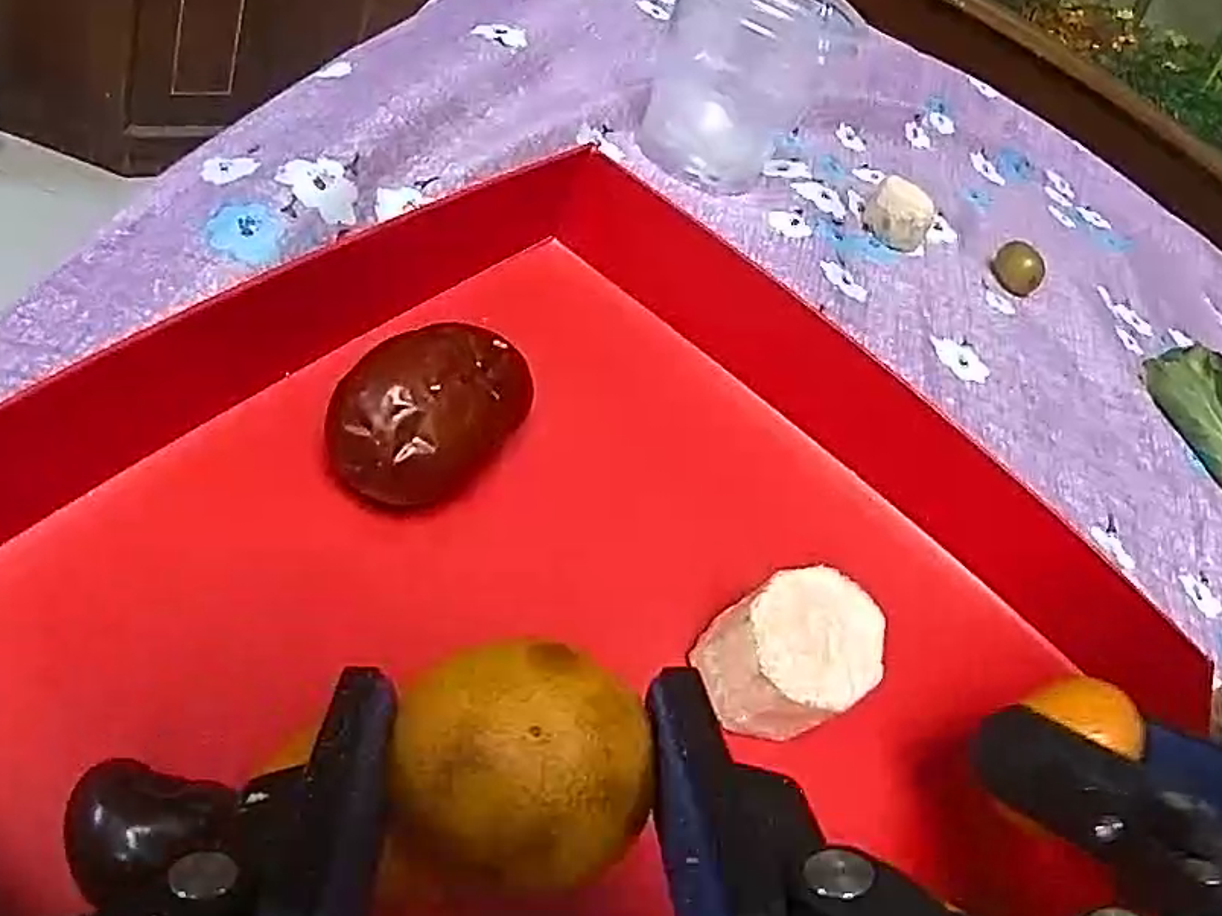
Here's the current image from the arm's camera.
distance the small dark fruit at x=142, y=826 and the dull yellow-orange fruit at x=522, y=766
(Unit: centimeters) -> About 5.3 cm.
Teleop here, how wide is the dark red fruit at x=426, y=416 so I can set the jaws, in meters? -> About 0.046 m.
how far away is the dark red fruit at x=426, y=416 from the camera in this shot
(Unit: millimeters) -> About 178 mm.
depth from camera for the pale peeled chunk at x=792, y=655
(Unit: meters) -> About 0.174 m.
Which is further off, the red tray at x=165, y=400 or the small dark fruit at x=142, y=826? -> The red tray.
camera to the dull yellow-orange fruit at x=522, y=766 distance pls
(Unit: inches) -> About 4.0 in.
